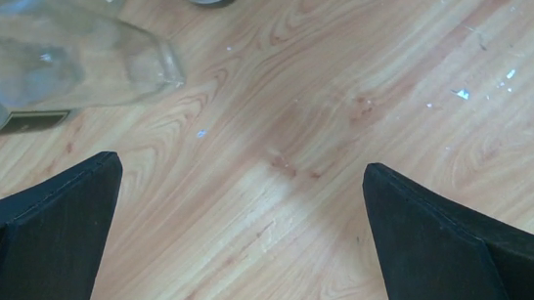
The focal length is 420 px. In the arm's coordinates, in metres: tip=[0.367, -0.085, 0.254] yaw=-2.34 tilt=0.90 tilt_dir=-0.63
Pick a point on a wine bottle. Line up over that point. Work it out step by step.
Wine bottle: at (66, 65)
Spot straight below the gripper: (291, 135)
Error right in the picture ≈ -0.105 m
Error up in the picture ≈ 0.042 m
Picture right, in the arm's axes = (cos(yaw), sin(yaw)) = (cos(-2.34), sin(-2.34)) = (-0.696, -0.718)
Picture up, in the arm's axes = (-sin(yaw), cos(yaw)) = (0.718, -0.696)
Move = error right × picture right + error up × picture up = -0.105 × (-0.696, -0.718) + 0.042 × (0.718, -0.696) = (0.103, 0.046) m
Goal = tip + move = (0.367, -0.085) + (0.103, 0.046) = (0.470, -0.039) m
Distance to move = √(0.103² + 0.046²) = 0.113 m
Lined up already (within 0.02 m)? 0.113 ≥ 0.02, so no
